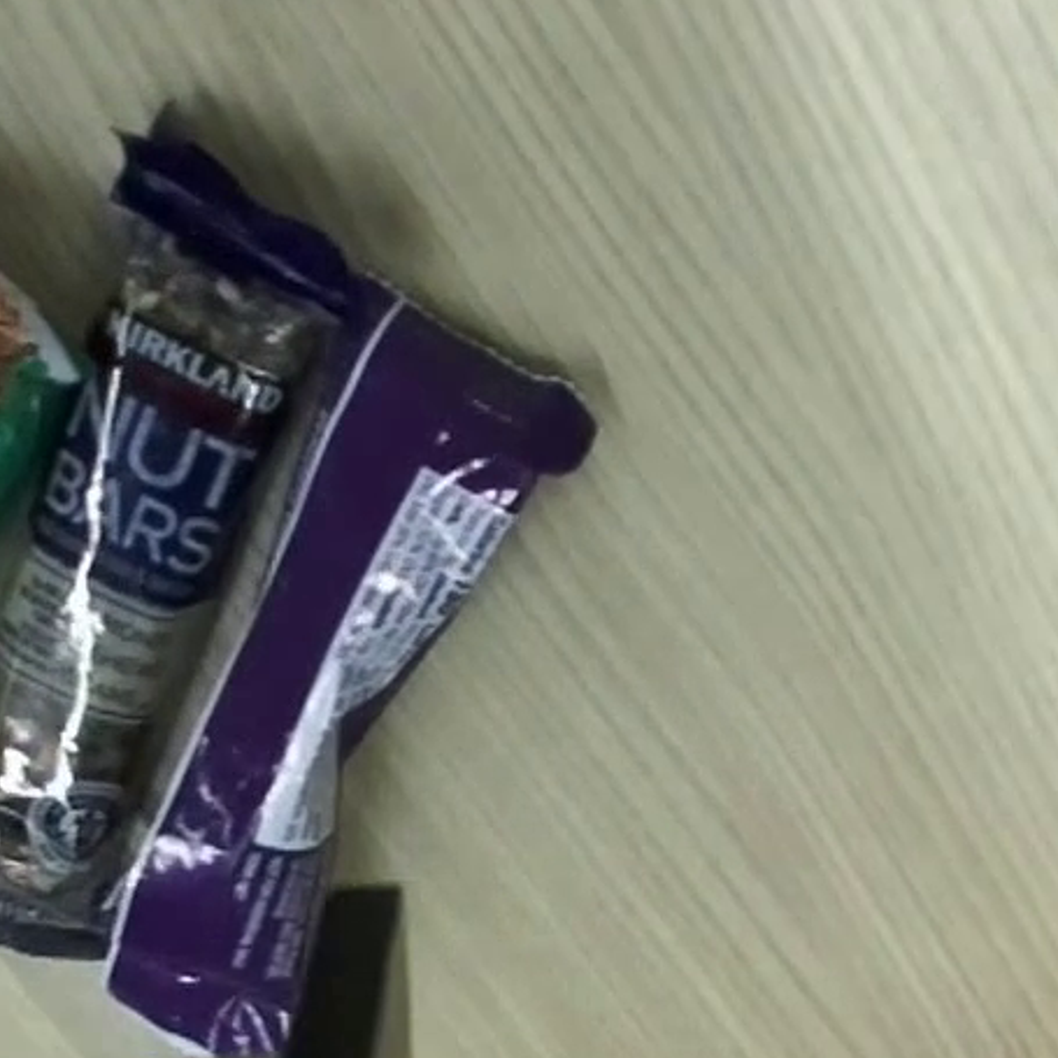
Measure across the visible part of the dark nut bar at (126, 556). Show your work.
True span ≈ 14.2 cm
Edge pixels: (3, 943), (244, 192)
Span in the image = √((244 − 3)² + (943 − 192)²) = 789 px
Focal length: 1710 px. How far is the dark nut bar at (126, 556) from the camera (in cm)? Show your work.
Depth = focal length × true span ÷ span in the image = 1710 × 14.2 ÷ 789 = 30.8 cm
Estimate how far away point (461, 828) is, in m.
0.325
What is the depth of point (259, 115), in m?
0.275
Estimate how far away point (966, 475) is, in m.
0.292
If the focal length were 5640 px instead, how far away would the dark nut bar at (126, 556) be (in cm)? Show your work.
Depth = focal length × true span ÷ span in the image = 5640 × 14.2 ÷ 789 = 101.5 cm
